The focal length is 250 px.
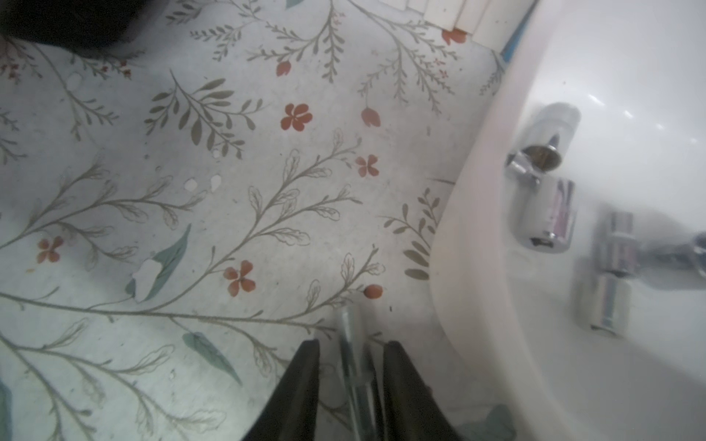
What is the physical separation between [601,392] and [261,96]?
7.90 inches

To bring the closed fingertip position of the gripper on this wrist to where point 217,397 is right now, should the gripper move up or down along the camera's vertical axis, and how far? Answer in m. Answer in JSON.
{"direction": "down", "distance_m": 0.017}

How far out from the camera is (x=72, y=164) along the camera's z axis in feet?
0.416

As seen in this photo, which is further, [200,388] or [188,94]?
[188,94]

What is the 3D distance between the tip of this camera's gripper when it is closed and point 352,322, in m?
0.012

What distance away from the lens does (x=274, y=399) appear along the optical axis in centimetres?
6.6

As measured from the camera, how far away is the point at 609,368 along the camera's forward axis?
0.099m

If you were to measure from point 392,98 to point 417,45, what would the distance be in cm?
4.0

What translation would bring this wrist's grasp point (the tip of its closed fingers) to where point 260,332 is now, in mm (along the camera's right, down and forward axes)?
(-38, -4, 10)

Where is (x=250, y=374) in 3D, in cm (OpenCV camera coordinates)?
(-4.0, 6.0, 10.1)

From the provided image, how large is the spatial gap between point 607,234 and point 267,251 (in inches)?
6.15

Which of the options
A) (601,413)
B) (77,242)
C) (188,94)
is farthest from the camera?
(188,94)

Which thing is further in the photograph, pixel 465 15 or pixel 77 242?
pixel 465 15

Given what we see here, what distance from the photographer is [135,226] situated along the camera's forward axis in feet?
0.387

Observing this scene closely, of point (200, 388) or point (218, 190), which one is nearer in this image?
point (200, 388)

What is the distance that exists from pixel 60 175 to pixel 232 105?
3.60 inches

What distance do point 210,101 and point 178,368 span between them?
125 mm

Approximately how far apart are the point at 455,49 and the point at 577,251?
0.121 metres

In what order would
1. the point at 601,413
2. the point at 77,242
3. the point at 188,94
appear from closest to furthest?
1. the point at 601,413
2. the point at 77,242
3. the point at 188,94

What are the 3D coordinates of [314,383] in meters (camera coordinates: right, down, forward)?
(-0.012, 0.055, 0.087)

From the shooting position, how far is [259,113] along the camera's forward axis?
136 mm

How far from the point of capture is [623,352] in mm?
100

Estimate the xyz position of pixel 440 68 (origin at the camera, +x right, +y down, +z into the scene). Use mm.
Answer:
(53, -80, 144)

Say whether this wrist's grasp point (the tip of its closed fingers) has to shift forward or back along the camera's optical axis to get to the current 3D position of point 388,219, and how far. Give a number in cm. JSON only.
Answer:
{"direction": "forward", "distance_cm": 2.1}

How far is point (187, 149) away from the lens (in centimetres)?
13.0

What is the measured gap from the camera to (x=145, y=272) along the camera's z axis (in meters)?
0.112

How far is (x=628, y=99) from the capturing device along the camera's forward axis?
11.7 centimetres
